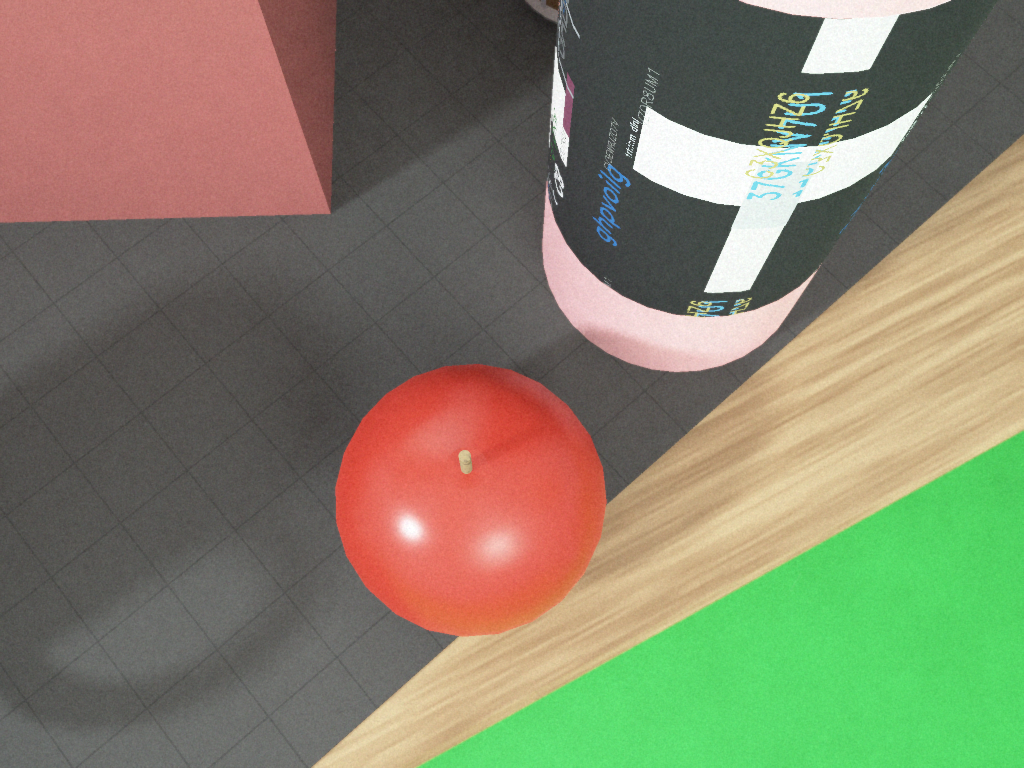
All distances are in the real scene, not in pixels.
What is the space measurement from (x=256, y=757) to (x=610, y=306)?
0.14m

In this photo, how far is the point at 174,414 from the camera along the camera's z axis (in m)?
0.28

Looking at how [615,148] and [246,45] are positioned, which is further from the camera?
[246,45]

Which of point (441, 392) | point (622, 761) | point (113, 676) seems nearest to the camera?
point (441, 392)

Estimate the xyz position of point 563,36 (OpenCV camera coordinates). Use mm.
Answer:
(10, -67, 197)

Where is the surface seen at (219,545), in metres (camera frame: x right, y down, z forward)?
(-0.077, 0.043, 0.271)

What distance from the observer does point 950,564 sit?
87.9 centimetres

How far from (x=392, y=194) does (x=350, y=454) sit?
0.10m

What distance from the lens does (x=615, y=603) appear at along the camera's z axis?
26.8 centimetres

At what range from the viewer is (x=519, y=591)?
22.2cm

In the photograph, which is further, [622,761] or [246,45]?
[622,761]

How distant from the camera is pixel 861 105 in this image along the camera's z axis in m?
0.17

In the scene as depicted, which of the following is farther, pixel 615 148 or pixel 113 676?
pixel 113 676

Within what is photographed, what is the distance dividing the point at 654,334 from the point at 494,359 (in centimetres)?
4.8

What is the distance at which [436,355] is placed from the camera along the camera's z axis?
0.29 metres

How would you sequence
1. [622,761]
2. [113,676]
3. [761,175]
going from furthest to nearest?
[622,761], [113,676], [761,175]

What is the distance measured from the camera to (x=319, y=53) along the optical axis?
0.29 metres

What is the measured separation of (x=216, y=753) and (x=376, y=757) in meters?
0.04

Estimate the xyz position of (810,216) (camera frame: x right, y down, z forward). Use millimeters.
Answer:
(60, -33, 205)

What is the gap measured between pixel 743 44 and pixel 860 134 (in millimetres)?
35

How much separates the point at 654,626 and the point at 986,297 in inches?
5.38

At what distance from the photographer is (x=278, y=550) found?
271 millimetres

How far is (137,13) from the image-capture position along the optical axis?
0.22m
